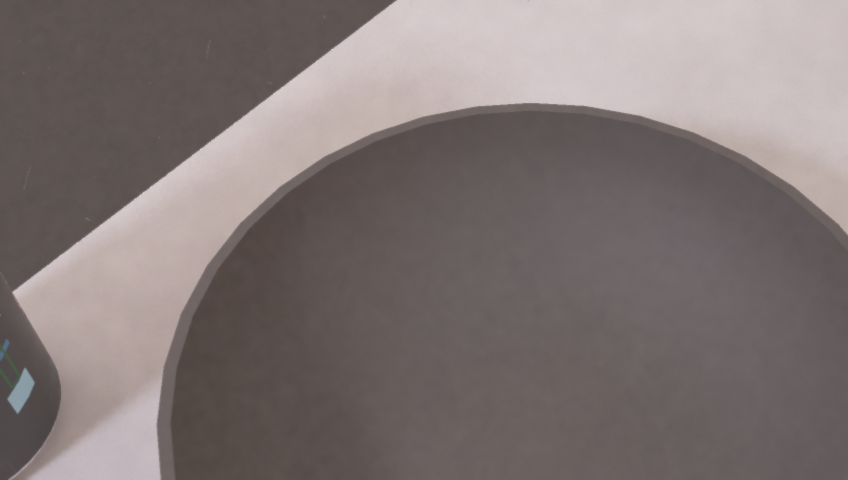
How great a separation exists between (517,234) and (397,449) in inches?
2.71

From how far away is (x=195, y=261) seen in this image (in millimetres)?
317

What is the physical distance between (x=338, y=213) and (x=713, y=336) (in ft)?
0.340

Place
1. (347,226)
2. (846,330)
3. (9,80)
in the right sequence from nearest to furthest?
(846,330) < (347,226) < (9,80)

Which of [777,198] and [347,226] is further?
[347,226]

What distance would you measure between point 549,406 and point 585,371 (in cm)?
1.5

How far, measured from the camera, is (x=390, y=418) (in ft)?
0.906

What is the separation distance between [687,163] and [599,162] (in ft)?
0.078

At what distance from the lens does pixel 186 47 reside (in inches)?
58.49

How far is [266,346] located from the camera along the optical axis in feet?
0.882

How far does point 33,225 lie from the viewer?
1.294 meters

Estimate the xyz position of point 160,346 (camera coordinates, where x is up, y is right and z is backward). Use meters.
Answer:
(-0.030, -0.074, -0.299)

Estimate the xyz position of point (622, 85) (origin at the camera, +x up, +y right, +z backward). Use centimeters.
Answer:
(5.1, 6.6, -35.5)

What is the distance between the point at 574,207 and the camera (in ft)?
0.966

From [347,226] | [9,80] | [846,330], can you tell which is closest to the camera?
[846,330]

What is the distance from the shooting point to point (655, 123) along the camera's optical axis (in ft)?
0.915

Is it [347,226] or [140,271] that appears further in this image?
[140,271]

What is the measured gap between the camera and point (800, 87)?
0.351m

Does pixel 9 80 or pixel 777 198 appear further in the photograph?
pixel 9 80

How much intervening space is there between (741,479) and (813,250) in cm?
5.8

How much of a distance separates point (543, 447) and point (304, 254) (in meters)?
0.079

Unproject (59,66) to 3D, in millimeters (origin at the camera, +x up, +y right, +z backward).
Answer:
(240, -503, -1473)

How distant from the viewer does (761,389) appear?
0.266 m
